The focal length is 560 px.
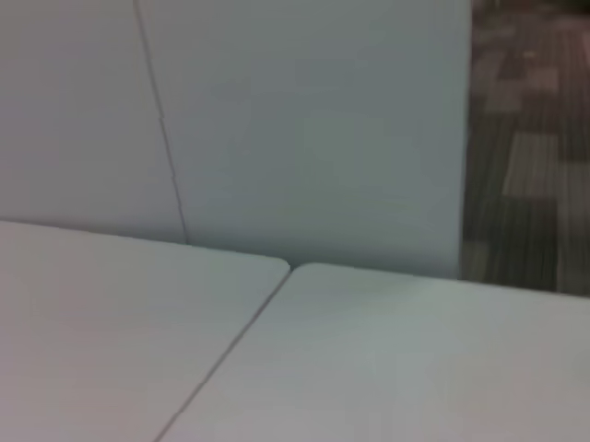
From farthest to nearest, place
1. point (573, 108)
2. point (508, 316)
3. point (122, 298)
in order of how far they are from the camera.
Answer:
1. point (573, 108)
2. point (122, 298)
3. point (508, 316)

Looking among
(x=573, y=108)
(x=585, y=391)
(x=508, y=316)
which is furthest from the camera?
(x=573, y=108)

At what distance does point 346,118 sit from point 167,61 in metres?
0.23

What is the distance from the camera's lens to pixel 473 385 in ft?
1.65

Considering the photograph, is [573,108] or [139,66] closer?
[139,66]

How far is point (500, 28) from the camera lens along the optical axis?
15.744ft

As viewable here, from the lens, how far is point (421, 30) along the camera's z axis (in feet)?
1.87

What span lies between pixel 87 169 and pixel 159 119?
16.8 cm

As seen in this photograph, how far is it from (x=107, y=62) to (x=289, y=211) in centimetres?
30.3

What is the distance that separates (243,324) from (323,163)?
21.6 centimetres

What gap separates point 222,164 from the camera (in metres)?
0.74

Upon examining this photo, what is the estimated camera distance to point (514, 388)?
495 mm

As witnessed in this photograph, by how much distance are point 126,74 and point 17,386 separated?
395mm

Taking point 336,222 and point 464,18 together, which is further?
point 336,222

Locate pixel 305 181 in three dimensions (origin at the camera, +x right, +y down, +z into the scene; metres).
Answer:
(0.020, -0.054, 0.704)

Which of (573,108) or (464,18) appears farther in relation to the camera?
(573,108)

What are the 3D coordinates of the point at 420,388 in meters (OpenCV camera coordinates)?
(0.118, 0.147, 0.508)

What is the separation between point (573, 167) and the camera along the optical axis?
237.9 cm

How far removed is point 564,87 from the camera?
3.31 m

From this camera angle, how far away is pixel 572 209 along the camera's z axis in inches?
81.32

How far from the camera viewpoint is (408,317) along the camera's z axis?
1.973ft

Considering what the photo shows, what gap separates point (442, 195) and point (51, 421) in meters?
0.47

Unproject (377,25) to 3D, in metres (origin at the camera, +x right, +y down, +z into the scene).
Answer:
(0.091, -0.206, 0.584)
